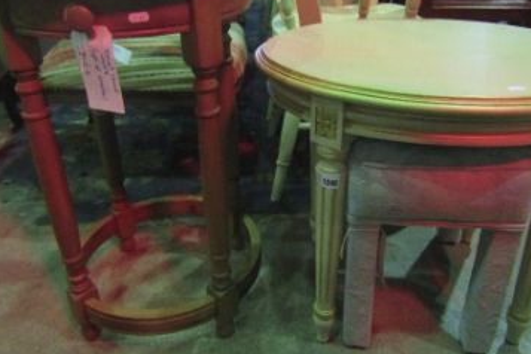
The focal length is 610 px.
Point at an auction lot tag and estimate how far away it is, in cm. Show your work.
Location: (98, 69)
Opposite edges: (92, 27), (112, 112)
Size in pixels = √((112 − 92)² + (112 − 27)²) = 87 px
Actual size ≈ 12.5 cm
Depth = focal length × actual size ÷ size in pixels = 610 × 12.5 ÷ 87 = 87.6 cm
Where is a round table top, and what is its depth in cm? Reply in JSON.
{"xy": [443, 67], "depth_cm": 90.9}
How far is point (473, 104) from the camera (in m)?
0.792
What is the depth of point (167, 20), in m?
0.857
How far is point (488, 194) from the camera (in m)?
0.901
